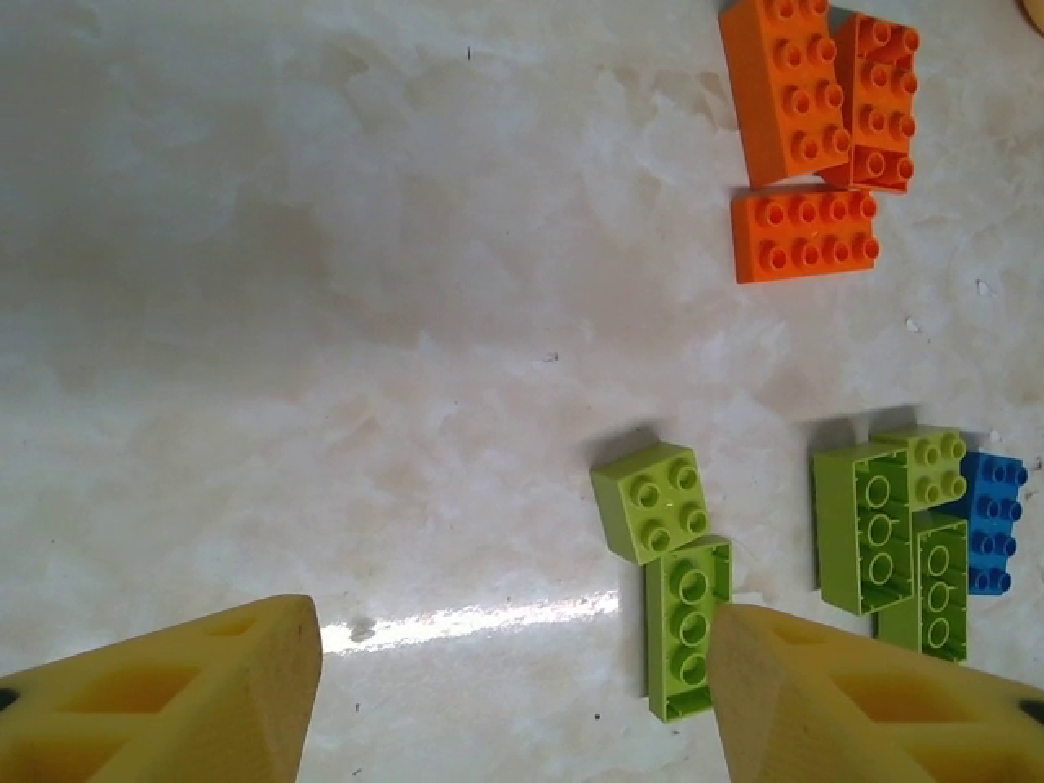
1. Distance from the square green lego located at (650, 490) to the orange brick located at (780, 53)? Use centimeters.
Straight line: 15.8 centimetres.
2. Depth of the square lime green brick located at (937, 449) from the viewer? Use centimeters.
The depth is 26.2 centimetres.
3. Tell me if the square green lego located at (650, 490) would slide into a 2 centimetres opening without touching the sides.
No
